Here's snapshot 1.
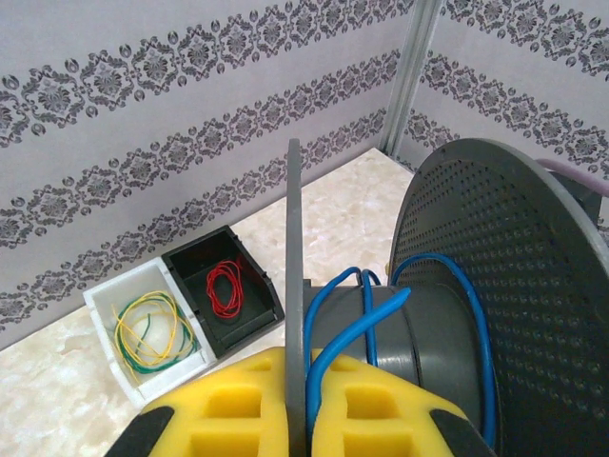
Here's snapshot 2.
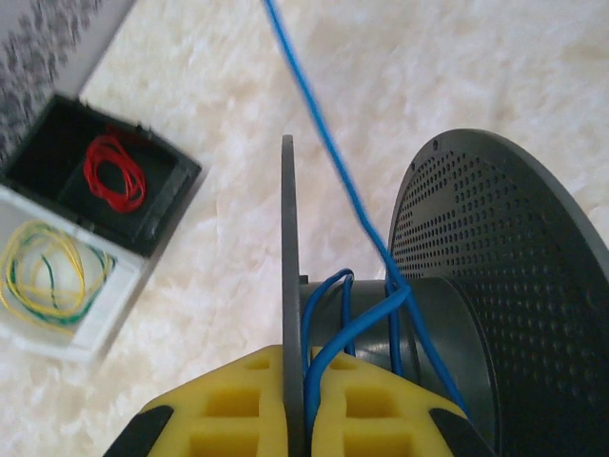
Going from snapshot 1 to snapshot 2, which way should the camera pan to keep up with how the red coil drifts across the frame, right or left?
left
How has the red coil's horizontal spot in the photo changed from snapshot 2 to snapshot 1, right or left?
right
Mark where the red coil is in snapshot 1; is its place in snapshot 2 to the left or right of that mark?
left
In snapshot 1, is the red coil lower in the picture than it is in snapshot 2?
yes
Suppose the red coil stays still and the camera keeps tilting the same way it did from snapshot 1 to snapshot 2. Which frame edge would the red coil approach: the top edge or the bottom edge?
the top edge
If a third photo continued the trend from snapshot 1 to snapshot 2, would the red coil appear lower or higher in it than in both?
higher
